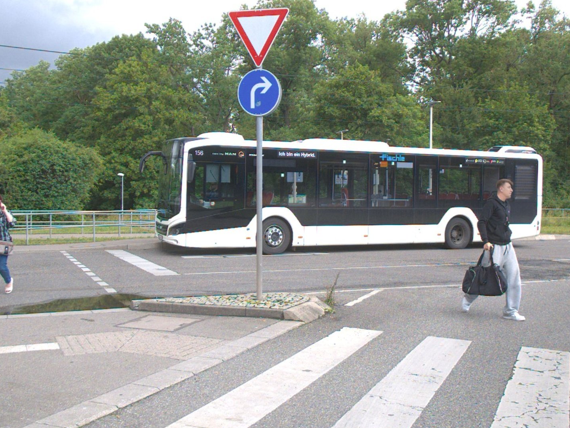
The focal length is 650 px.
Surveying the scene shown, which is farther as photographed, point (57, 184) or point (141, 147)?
point (141, 147)

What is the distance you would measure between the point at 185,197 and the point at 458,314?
9.10m

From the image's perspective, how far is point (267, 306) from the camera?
27.0ft

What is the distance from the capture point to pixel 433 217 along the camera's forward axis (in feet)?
62.5

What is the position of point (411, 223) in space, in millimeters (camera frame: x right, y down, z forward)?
(3673, 269, 18660)

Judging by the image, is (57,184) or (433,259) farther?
(57,184)

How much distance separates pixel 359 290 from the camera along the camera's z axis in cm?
1042

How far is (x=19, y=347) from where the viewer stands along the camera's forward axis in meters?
6.49

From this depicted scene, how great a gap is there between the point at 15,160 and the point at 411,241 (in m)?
27.2

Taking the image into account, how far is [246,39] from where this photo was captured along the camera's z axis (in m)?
8.59

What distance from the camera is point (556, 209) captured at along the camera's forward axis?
5069cm

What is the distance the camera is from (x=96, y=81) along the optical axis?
2697 inches

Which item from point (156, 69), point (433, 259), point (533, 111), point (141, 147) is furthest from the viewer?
point (156, 69)

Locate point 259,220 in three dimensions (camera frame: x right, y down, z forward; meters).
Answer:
(-0.68, 0.15, 16.91)

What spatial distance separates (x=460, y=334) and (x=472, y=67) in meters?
75.4

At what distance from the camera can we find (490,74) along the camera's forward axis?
226 feet

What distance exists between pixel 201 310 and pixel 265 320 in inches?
34.5

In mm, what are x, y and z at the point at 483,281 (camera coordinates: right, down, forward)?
(2532, 823, 8212)

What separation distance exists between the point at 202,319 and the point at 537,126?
50.0m

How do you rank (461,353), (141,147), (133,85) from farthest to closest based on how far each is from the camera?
1. (133,85)
2. (141,147)
3. (461,353)

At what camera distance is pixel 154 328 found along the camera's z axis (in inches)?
295

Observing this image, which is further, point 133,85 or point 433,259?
point 133,85

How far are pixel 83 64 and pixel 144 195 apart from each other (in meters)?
19.3
